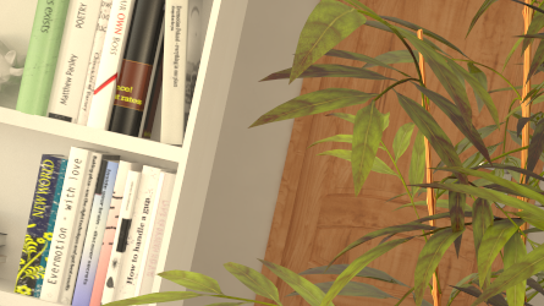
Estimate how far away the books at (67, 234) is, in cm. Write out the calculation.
Edge pixels: (87, 150), (52, 303)
True span ≈ 32.7 cm
Span in the image = sqrt((87 - 52)^2 + (303 - 150)^2) = 157 px
Focal length ≈ 1080 px
Distance from the camera = focal length * true span / span in the image = 1080 * 32.7 / 157 = 224.9 cm
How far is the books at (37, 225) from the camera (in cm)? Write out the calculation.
Edge pixels: (55, 154), (26, 295)
True span ≈ 29.9 cm
Span in the image = sqrt((55 - 26)^2 + (295 - 154)^2) = 144 px
Distance from the camera = focal length * true span / span in the image = 1080 * 29.9 / 144 = 224.2 cm
